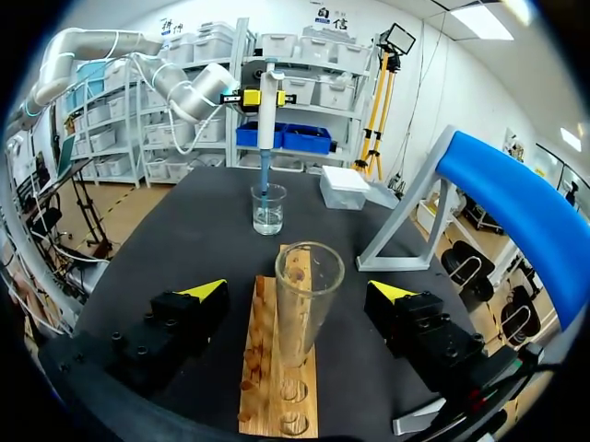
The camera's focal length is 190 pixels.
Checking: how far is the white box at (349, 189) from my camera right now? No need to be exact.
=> 46 cm.
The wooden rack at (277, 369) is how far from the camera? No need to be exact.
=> 11 cm.
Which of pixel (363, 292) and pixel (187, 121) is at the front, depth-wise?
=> Pixel (363, 292).
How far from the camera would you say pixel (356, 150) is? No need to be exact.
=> 170 cm.
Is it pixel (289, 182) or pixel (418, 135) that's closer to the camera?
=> Pixel (289, 182).
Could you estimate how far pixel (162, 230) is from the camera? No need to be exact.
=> 33 cm.
